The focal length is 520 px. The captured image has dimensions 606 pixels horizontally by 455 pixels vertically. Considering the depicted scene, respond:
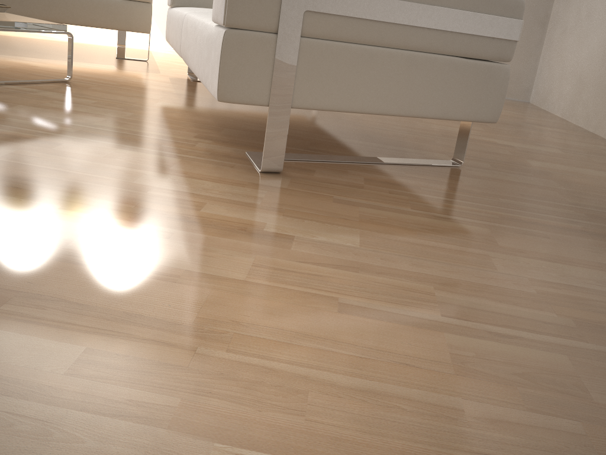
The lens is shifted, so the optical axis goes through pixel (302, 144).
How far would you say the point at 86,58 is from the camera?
3137 mm

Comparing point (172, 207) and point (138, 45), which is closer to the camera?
point (172, 207)

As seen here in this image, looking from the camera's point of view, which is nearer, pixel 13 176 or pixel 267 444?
pixel 267 444

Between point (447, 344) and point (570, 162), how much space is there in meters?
1.64

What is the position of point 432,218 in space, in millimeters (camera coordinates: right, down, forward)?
(314, 180, 1252)

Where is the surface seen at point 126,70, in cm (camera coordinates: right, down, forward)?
(-98, -41, 287)

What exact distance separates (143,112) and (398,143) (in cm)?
98

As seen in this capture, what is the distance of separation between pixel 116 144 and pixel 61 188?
1.24ft

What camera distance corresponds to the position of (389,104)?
4.85 ft

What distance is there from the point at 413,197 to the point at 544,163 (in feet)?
3.00

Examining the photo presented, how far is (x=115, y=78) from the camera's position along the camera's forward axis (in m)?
2.58

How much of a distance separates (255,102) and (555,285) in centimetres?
80

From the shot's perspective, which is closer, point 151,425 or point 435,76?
point 151,425

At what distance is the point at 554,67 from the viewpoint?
12.4ft

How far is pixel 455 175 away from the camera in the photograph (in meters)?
1.68

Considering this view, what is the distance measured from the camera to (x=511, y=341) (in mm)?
782

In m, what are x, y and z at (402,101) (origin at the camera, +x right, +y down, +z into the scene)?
(0.28, -0.12, 1.49)

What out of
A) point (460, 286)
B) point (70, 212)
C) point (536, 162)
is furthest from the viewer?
point (536, 162)

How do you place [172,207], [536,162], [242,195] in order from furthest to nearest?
[536,162], [242,195], [172,207]

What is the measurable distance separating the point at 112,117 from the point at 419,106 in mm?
1036

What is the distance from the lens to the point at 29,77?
90.5 inches

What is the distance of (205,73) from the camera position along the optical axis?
1.47m

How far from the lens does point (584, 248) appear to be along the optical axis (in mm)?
1199
